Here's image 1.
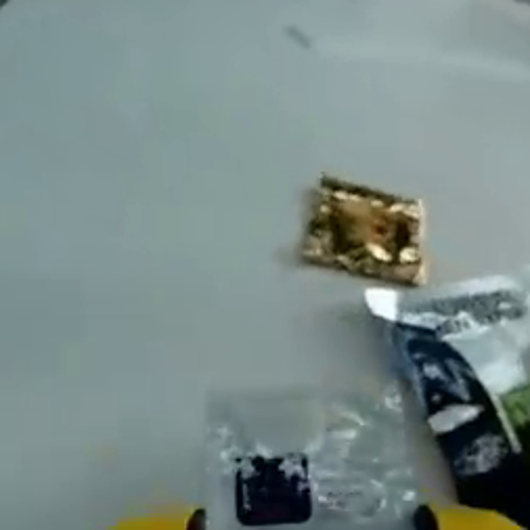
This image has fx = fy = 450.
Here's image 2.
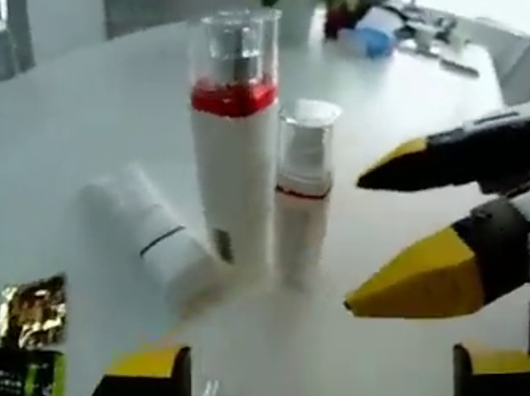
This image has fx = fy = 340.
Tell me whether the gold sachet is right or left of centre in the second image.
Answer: left
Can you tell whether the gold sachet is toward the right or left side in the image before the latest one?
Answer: right
